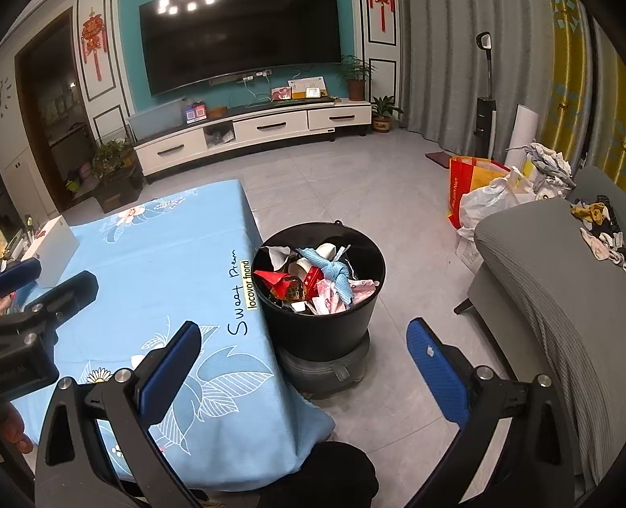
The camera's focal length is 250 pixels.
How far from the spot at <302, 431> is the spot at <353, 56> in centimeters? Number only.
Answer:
252.0
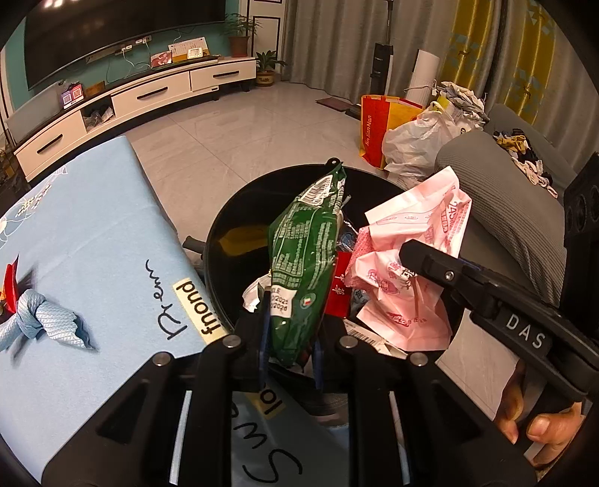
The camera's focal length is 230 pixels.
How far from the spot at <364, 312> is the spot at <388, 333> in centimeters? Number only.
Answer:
2.4
